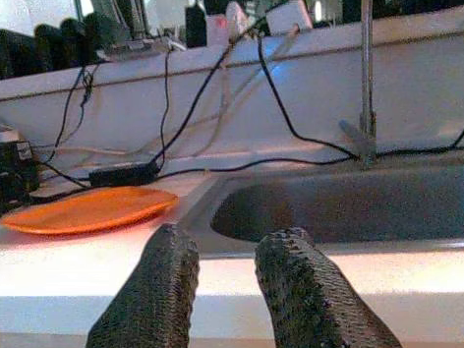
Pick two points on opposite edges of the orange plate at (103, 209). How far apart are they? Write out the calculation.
Real size ≈ 21.7 cm
Endpoints: (10, 228), (174, 195)
Size in pixels = sqrt((174 - 10)^2 + (228 - 195)^2) = 167 px
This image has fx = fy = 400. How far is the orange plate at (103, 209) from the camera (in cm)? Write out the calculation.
Distance from the camera = focal length * real size / size in pixels = 400 * 21.7 / 167 = 52.0 cm
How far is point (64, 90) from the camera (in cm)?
82.1
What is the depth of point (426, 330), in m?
0.241
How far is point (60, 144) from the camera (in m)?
0.860
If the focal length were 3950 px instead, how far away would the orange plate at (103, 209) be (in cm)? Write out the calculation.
Distance from the camera = focal length * real size / size in pixels = 3950 * 21.7 / 167 = 513.3 cm
